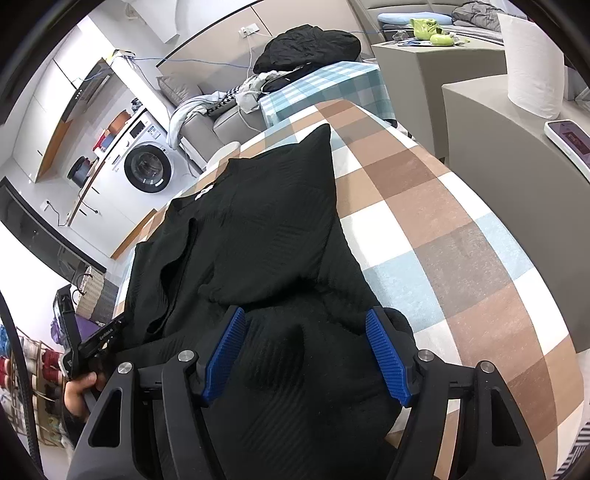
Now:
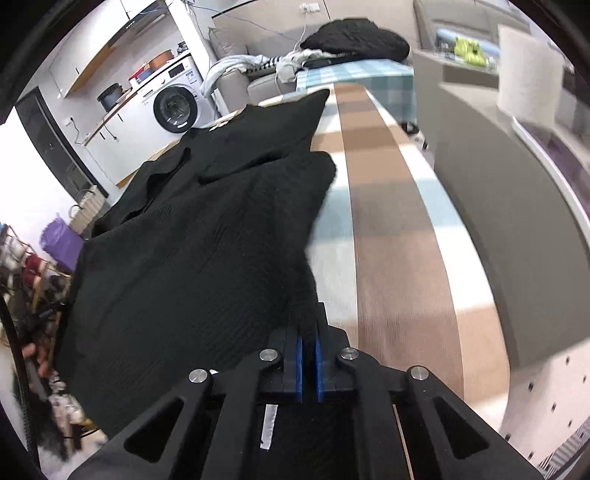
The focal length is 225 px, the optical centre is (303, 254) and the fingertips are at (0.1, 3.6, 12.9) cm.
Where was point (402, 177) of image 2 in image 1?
[460, 221]
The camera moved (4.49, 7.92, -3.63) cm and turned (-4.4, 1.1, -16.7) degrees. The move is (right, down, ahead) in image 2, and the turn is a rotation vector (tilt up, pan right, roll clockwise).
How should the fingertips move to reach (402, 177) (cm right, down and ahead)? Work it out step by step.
Same point in image 1: (460, 221)
Lens distortion: too large to triangulate
Estimated depth ≈ 20.4 cm
Right of the camera ≈ 10.1 cm
Down from the camera ≈ -7.8 cm
Offset = (right, down, depth) − fingertips = (10.1, -7.8, 20.4) − (0.1, 3.6, 12.9) = (10.0, -11.4, 7.5) cm
Between the fingers? no
